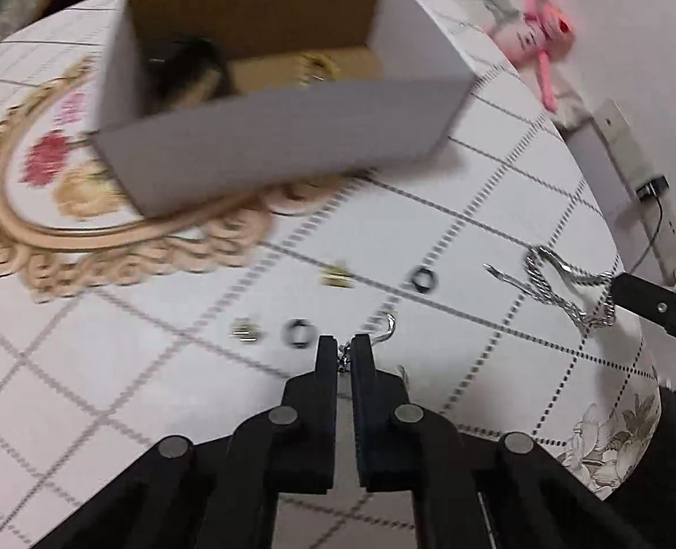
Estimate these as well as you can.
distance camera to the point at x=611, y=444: 16.4 cm.
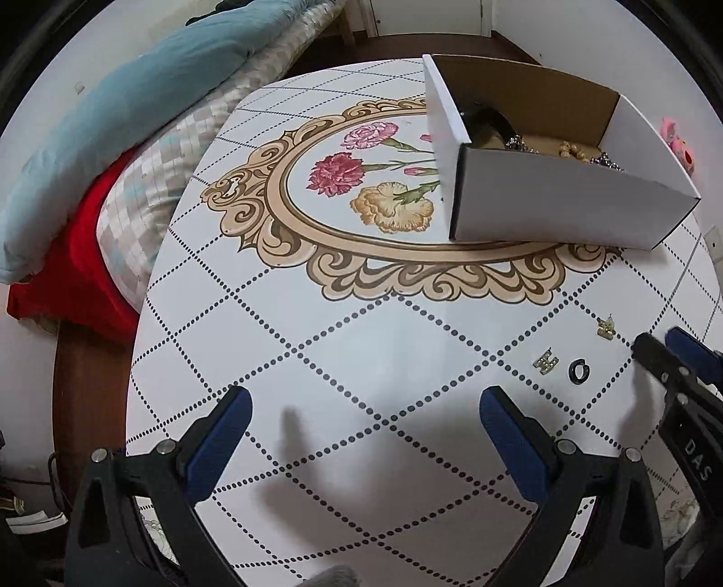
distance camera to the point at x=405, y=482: 11.5 cm.
